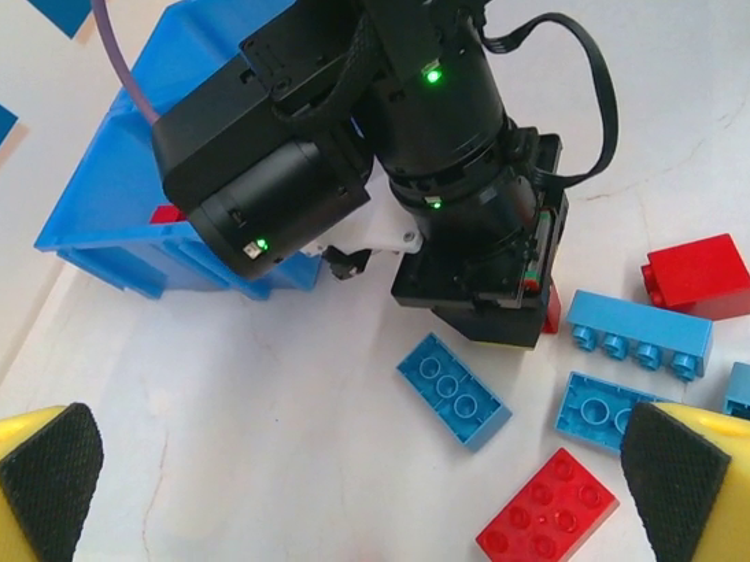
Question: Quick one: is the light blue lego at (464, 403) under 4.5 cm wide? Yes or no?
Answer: Yes.

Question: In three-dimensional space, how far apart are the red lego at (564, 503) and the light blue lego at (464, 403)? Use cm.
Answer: 7.0 cm.

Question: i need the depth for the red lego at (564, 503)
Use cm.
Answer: 25.4 cm.

